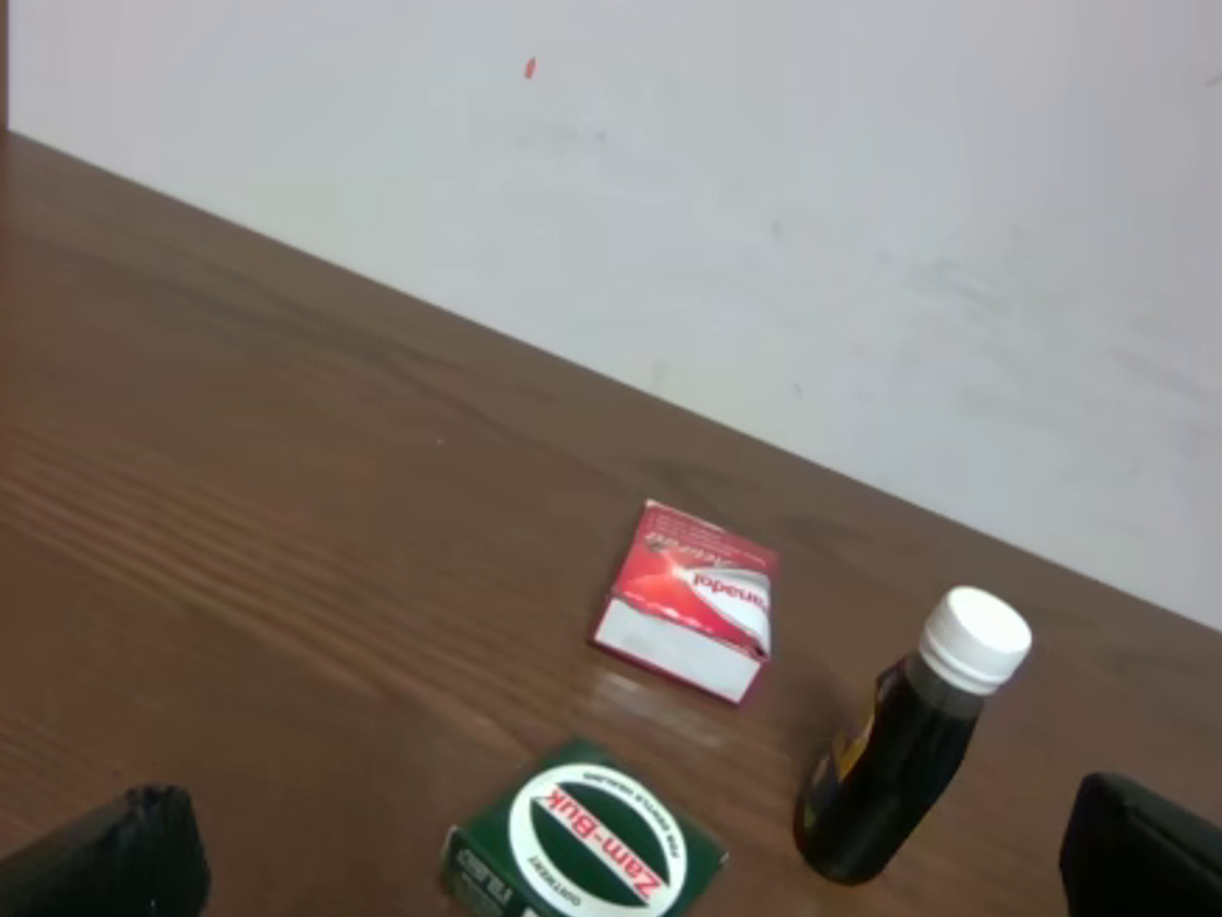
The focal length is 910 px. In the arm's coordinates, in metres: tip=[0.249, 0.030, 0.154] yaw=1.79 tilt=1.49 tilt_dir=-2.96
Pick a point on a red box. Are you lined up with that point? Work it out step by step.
Red box: pixel (688, 593)
Spot straight below the gripper: below the picture
Offset right in the picture ≈ 0.081 m
Offset up in the picture ≈ 0.238 m
Picture right, in the arm's axes = (cos(yaw), sin(yaw)) = (cos(1.79), sin(1.79)) = (-0.217, 0.976)
Picture up, in the arm's axes = (-sin(yaw), cos(yaw)) = (-0.976, -0.217)
Move = offset right × picture right + offset up × picture up = 0.081 × (-0.217, 0.976) + 0.238 × (-0.976, -0.217) = (-0.250, 0.027) m
New position = tip + move = (0.249, 0.030) + (-0.250, 0.027) = (-0.001, 0.057) m
Distance to move = √((-0.250)² + 0.027²) = 0.251 m
Lined up (within 0.02 m)? 0.251 ≥ 0.02, so no
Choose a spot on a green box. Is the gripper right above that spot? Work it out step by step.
Green box: pixel (584, 867)
Spot straight below the gripper: below the picture
Offset right in the picture ≈ 0.042 m
Offset up in the picture ≈ 0.102 m
Picture right, in the arm's axes = (cos(yaw), sin(yaw)) = (cos(1.79), sin(1.79)) = (-0.217, 0.976)
Picture up, in the arm's axes = (-sin(yaw), cos(yaw)) = (-0.976, -0.217)
Move = offset right × picture right + offset up × picture up = 0.042 × (-0.217, 0.976) + 0.102 × (-0.976, -0.217) = (-0.109, 0.019) m
New position = tip + move = (0.249, 0.030) + (-0.109, 0.019) = (0.140, 0.049) m
Distance to move = √((-0.109)² + 0.019²) = 0.111 m
Lined up (within 0.02 m)? 0.111 ≥ 0.02, so no
